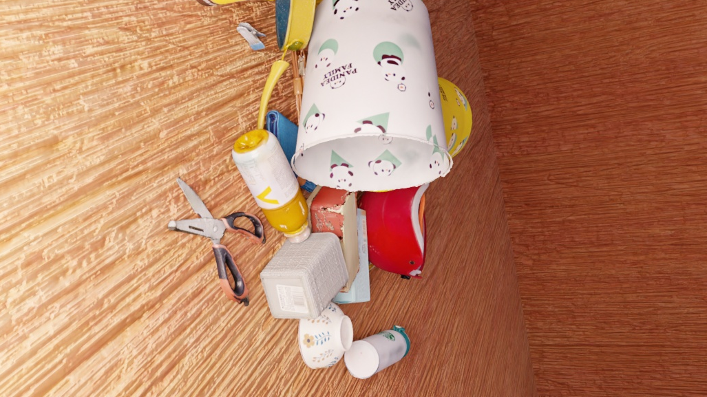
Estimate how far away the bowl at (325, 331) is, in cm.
103.2
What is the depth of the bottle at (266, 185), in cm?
91.7
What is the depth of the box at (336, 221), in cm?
104.2
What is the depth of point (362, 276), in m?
1.128
